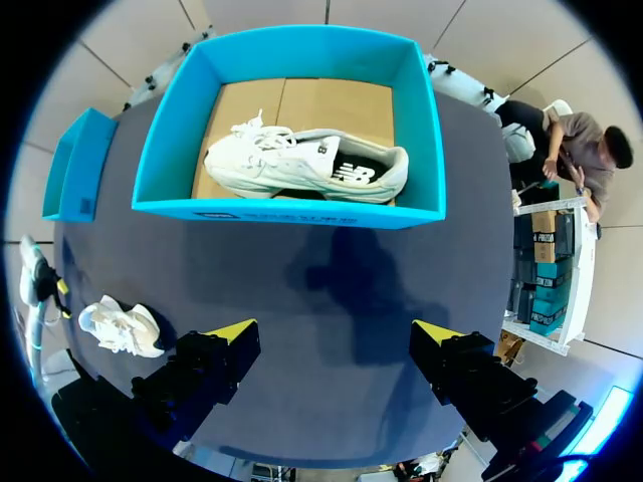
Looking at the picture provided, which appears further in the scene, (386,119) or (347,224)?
(386,119)

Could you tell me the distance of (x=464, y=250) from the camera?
349mm

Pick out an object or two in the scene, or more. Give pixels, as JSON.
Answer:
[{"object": "shoebox", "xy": [292, 212]}]

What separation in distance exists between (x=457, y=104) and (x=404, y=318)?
48.6 cm

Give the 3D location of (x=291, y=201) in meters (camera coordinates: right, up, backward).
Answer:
(-0.039, 0.041, -0.185)

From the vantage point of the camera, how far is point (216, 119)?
0.993 feet

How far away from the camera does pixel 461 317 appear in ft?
1.152

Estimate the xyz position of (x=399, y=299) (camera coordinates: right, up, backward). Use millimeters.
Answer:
(108, -89, -339)

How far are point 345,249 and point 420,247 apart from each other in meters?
0.130

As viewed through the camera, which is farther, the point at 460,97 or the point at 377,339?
the point at 460,97

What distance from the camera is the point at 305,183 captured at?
0.234 m

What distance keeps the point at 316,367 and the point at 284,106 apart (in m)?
0.468

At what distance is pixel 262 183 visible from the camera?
250 mm

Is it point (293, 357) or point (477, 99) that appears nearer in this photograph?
point (293, 357)

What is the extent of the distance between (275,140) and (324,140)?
0.059m

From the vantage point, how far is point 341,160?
0.277 metres

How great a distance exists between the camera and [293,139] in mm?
225

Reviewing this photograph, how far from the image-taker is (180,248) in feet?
1.012
